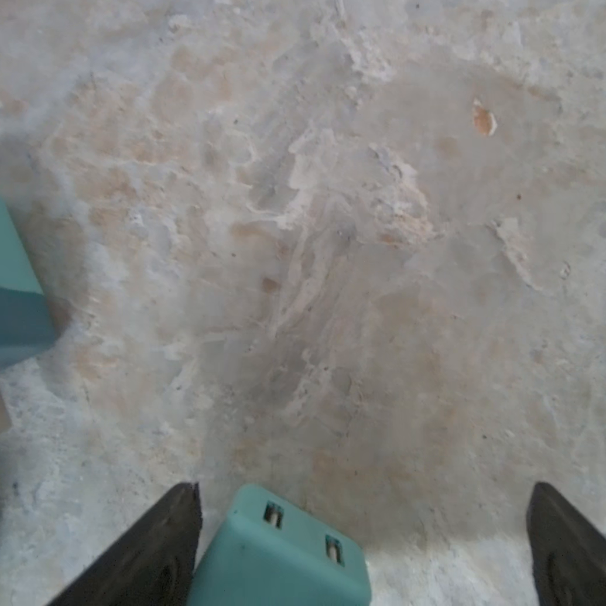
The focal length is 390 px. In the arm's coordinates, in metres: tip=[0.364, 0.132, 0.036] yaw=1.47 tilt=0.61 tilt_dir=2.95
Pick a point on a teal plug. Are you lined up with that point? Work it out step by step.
Teal plug: pixel (277, 558)
Where the gripper would land, going straight down: (343, 473)
Gap right in the picture ≈ -0.015 m
Gap up in the picture ≈ -0.008 m
Picture right, in the arm's axes = (cos(yaw), sin(yaw)) = (cos(1.47), sin(1.47)) = (0.101, 0.995)
Picture up, in the arm's axes = (-sin(yaw), cos(yaw)) = (-0.995, 0.101)
Move = gap right × picture right + gap up × picture up = -0.015 × (0.101, 0.995) + (-0.008) × (-0.995, 0.101) = (0.006, -0.016) m
Goal = tip + move = (0.364, 0.132) + (0.006, -0.016) = (0.370, 0.116) m
Length of the move = √(0.006² + (-0.016)²) = 0.017 m
Lined up (within 0.02 m)? 0.017 < 0.02, so yes
